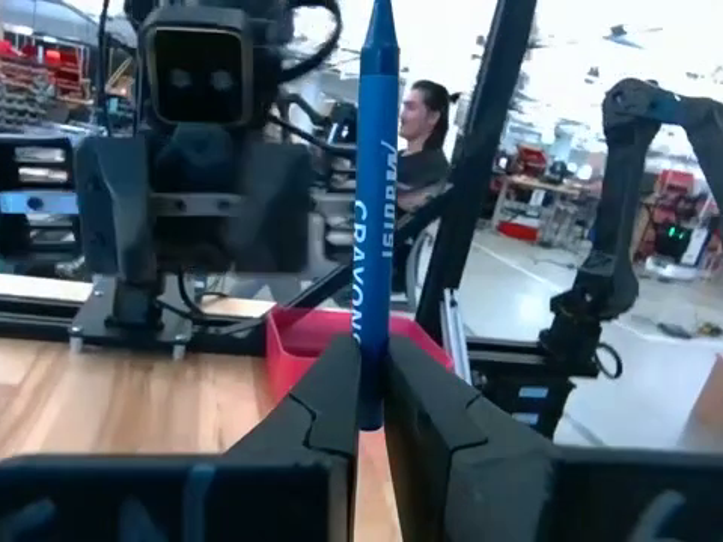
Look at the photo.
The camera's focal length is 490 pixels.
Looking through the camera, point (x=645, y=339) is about 13 ft away.
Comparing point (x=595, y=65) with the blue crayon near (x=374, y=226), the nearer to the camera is the blue crayon near (x=374, y=226).
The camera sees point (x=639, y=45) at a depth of 15 ft.
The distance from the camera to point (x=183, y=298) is 2 ft.
